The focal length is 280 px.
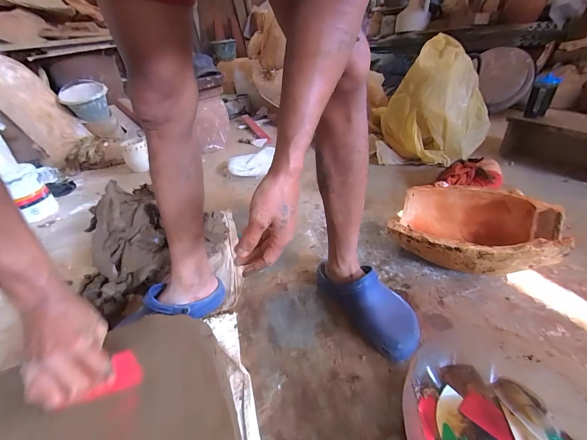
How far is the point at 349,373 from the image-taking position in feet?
1.719

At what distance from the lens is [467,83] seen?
3.390 ft

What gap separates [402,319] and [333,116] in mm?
397

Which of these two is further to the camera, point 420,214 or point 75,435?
point 420,214

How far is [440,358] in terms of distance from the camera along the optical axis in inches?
18.67

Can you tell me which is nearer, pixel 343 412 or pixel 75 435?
pixel 75 435

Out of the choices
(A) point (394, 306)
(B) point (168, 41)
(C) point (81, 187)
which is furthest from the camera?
(C) point (81, 187)

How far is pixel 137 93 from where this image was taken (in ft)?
1.506

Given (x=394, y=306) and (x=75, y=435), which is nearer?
(x=75, y=435)

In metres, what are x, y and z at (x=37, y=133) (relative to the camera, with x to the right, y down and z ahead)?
(-1.475, -0.500, 1.626)

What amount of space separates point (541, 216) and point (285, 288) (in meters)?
0.622

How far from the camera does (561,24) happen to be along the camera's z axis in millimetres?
1529

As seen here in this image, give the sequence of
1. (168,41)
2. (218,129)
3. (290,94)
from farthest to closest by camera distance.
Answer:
(218,129) > (168,41) > (290,94)

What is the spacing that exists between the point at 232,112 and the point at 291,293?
1.878 metres

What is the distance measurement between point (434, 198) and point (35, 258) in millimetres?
884

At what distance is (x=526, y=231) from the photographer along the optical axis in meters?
0.669

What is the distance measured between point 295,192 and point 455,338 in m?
0.431

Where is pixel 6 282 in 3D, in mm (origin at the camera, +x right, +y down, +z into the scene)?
(-344, 75, 338)

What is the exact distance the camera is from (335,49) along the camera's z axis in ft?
1.060

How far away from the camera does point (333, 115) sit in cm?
43.6

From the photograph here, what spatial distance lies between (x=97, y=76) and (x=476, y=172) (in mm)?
2389

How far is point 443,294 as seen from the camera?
0.653m

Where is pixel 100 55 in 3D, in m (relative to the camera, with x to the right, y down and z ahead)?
(-1.364, -1.160, 1.995)
